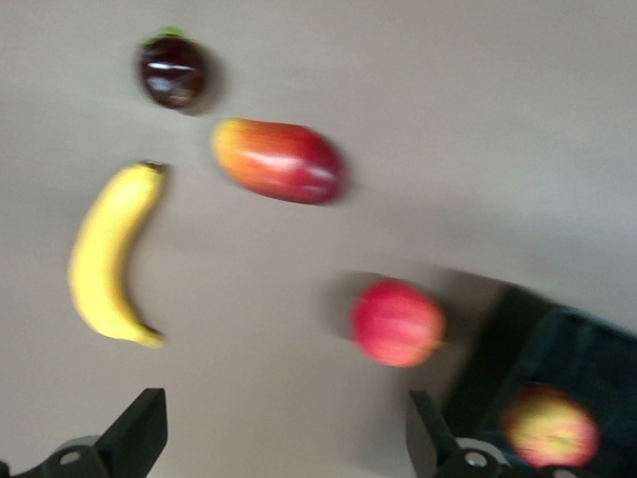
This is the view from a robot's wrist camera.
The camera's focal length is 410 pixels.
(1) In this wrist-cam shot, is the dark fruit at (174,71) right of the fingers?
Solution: no
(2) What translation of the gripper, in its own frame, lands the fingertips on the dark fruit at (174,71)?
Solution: 10.4 cm left, then 20.0 cm up, then 18.9 cm forward
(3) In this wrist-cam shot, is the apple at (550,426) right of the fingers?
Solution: yes
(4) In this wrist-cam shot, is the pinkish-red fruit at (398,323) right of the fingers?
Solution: yes
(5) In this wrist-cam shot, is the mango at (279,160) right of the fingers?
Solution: no
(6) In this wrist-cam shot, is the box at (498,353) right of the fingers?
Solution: yes
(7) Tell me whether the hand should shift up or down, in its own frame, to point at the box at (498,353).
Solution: down
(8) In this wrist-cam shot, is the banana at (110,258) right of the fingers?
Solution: no
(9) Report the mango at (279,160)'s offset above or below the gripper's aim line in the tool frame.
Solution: 12.7 cm up
